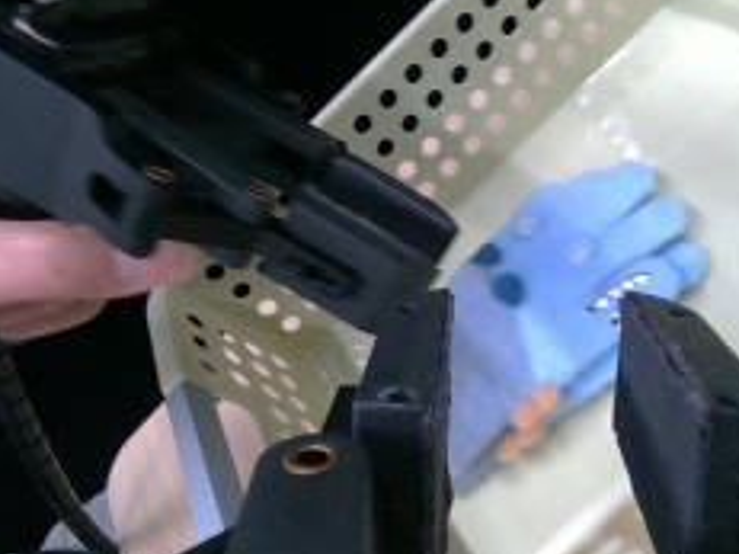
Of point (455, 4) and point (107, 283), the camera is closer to point (107, 283).
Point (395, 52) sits 29.1 cm from the camera.
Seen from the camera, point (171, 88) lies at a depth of 19.7 cm.
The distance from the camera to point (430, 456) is 7.3 cm.
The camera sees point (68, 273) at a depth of 18.7 cm.
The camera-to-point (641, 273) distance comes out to 23.6 cm.
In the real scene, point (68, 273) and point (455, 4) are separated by 18.7 cm, point to point.
